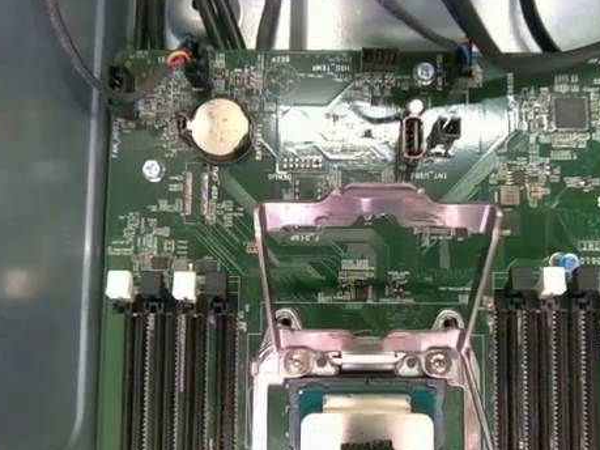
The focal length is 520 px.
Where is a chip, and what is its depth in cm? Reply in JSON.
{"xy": [570, 109], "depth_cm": 18.3}
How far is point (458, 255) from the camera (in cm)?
17.8
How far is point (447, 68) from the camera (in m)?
0.18
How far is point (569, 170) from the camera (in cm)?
18.1
